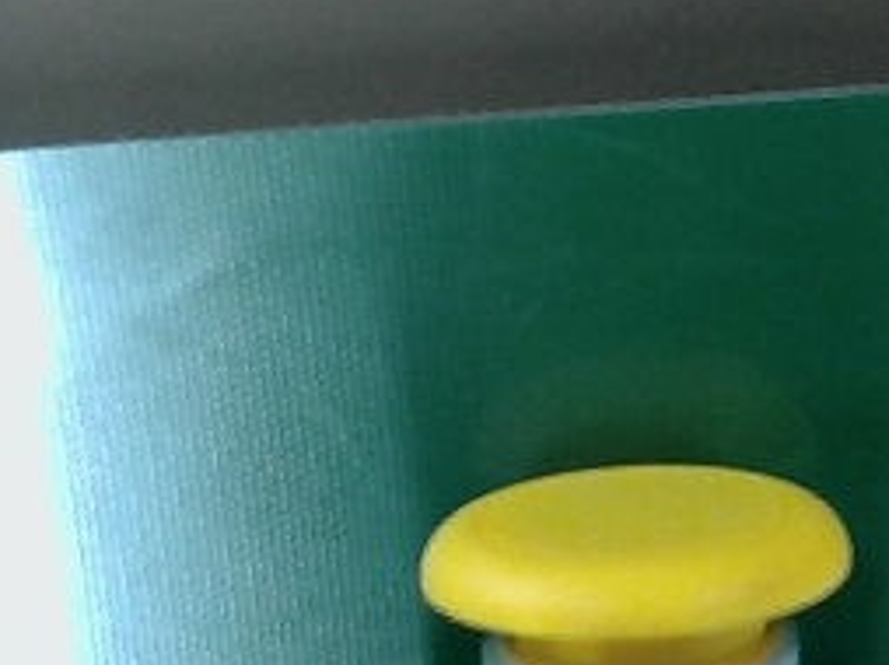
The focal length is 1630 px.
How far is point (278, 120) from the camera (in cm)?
23.6
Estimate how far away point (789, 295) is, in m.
0.167
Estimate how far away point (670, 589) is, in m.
0.146
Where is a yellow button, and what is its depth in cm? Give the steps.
Location: (649, 572)
Edge pixels: (421, 575), (845, 575)
Apparent size = 845 - 421 = 424 px
True size ~ 4.0 cm
Distance from the camera = focal length * true size / apparent size = 1630 * 4.0 / 424 = 15.4 cm
